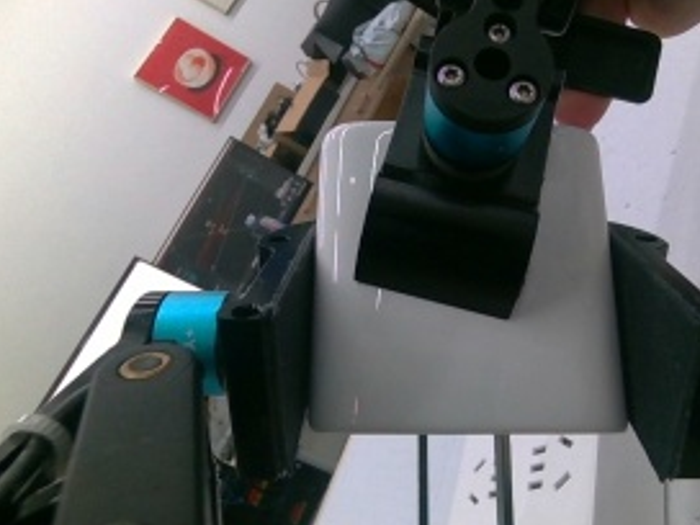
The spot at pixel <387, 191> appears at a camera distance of 0.3 feet.
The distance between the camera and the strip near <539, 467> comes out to 0.6 feet.
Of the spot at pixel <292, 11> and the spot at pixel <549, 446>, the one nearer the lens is the spot at pixel <549, 446>.
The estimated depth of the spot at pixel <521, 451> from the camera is 0.7 feet.
